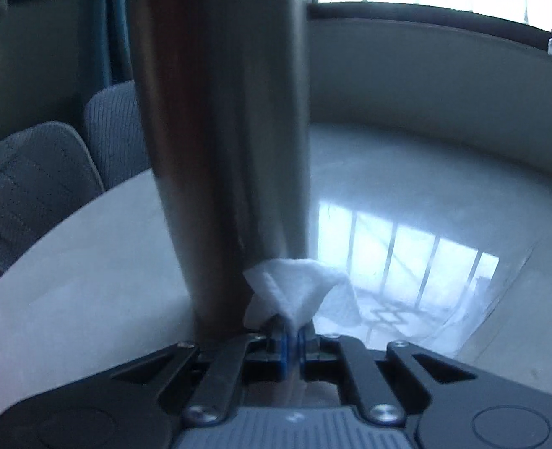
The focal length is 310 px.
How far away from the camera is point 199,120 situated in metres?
0.110

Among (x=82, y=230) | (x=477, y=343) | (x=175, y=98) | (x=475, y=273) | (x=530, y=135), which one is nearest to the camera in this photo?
(x=175, y=98)

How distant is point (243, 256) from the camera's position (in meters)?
0.136

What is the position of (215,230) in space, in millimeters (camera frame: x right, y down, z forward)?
(-26, 2, 132)

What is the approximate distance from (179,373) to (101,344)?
0.552 ft

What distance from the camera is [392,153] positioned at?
20.19 inches

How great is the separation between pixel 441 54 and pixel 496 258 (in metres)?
0.560

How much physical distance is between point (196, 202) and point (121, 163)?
2.650 feet

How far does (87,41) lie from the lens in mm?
870

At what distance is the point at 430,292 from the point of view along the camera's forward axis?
21.5 centimetres

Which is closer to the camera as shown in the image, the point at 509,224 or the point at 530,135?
the point at 509,224

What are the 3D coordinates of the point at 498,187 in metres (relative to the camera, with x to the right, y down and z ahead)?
(0.330, -0.065, 0.382)

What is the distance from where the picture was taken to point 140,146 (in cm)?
84.8

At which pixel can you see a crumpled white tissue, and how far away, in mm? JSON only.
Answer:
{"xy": [298, 289], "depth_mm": 127}

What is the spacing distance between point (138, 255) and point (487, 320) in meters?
0.312

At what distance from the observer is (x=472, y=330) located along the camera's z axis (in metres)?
0.175

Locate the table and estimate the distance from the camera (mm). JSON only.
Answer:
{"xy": [424, 201], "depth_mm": 347}

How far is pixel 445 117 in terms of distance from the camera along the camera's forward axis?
2.053 ft

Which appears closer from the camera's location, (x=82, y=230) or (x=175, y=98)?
(x=175, y=98)
